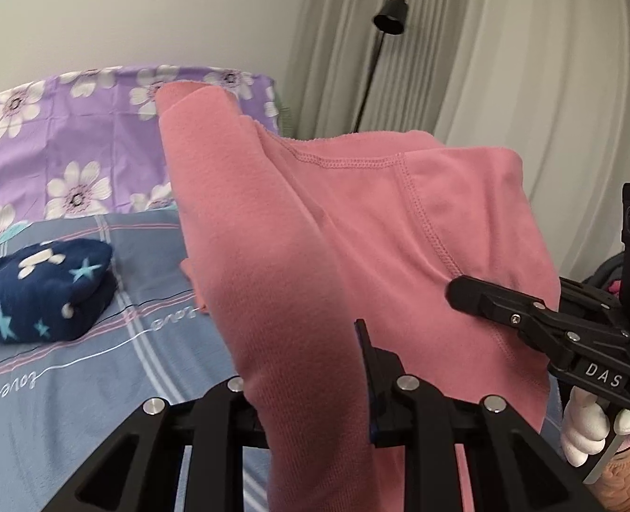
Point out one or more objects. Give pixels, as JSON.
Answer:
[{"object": "purple floral cover", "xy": [70, 137]}, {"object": "blue plaid bedsheet", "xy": [70, 396]}, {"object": "pink garment", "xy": [329, 241]}]

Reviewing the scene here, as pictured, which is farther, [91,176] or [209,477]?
[91,176]

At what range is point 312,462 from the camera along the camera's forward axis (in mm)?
61

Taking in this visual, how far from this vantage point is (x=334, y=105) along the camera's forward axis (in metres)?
1.29

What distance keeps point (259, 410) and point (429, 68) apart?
122.4 centimetres

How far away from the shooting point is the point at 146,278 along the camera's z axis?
19.77 inches

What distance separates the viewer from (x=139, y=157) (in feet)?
2.72

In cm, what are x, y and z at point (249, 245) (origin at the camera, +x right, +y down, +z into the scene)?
(-1.4, -0.2, 6.2)

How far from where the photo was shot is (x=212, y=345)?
314 mm

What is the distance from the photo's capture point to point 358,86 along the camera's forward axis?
1185 millimetres

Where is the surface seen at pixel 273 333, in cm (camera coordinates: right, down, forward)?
(-0.9, 1.7, 6.2)

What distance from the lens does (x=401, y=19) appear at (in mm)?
766

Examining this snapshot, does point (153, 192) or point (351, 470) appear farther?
point (153, 192)

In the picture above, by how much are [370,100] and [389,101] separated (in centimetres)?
10.6

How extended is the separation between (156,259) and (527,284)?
631 millimetres

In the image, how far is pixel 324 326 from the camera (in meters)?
0.07

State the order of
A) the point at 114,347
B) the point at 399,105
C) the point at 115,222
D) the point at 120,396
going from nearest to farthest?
the point at 120,396
the point at 114,347
the point at 115,222
the point at 399,105

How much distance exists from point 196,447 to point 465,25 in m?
1.28
